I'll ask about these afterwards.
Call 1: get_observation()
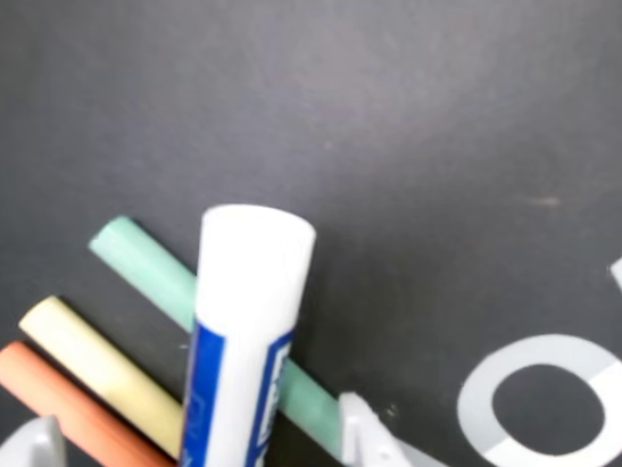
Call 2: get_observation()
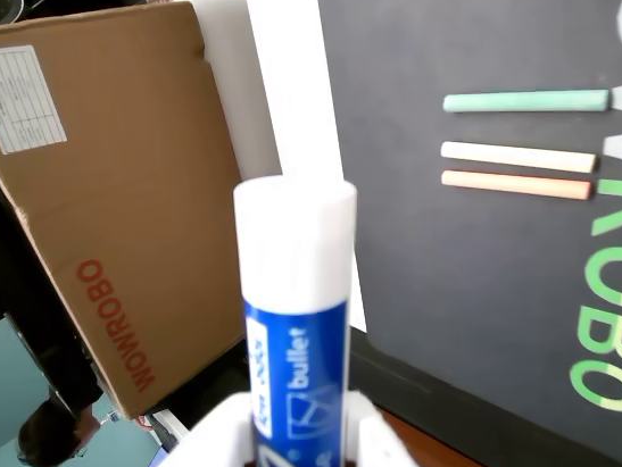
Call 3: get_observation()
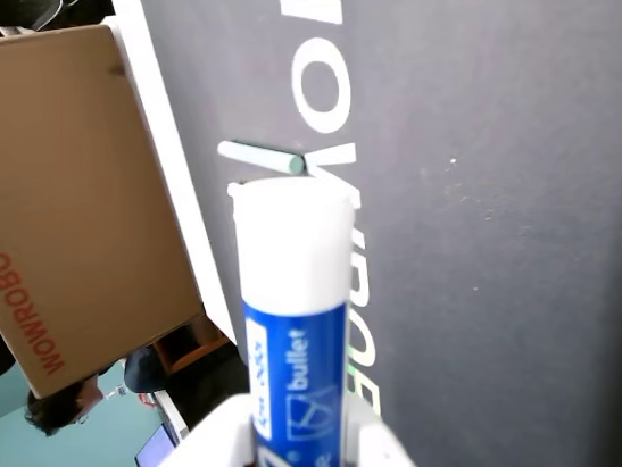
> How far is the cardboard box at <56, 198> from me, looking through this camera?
Looking through the camera, the cardboard box at <56, 198> is about 440 millimeters away.
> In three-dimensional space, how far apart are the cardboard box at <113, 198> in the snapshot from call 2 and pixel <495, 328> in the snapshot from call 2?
The Euclidean distance from the cardboard box at <113, 198> in the snapshot from call 2 to pixel <495, 328> in the snapshot from call 2 measures 344 millimeters.
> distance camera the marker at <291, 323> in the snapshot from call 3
The marker at <291, 323> in the snapshot from call 3 lies at roughly 79 millimeters from the camera.
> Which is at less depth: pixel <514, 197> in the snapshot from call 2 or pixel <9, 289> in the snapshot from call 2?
Measured from the camera, the closer of pixel <514, 197> in the snapshot from call 2 and pixel <9, 289> in the snapshot from call 2 is pixel <514, 197> in the snapshot from call 2.
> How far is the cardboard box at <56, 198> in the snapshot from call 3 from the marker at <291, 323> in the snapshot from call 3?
The estimated distance from the marker at <291, 323> in the snapshot from call 3 to the cardboard box at <56, 198> in the snapshot from call 3 is 459 millimeters.
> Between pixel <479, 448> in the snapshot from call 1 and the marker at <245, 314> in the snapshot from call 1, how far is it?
distance from the marker at <245, 314> in the snapshot from call 1 to pixel <479, 448> in the snapshot from call 1 is roughly 72 millimeters
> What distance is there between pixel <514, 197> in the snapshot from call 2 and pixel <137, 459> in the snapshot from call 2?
Pixel <137, 459> in the snapshot from call 2 lies at a distance from pixel <514, 197> in the snapshot from call 2 of about 2273 millimeters.
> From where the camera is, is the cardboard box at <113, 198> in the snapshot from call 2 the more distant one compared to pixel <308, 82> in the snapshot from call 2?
yes
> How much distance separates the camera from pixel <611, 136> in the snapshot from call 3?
The range from the camera to pixel <611, 136> in the snapshot from call 3 is 93 millimeters.
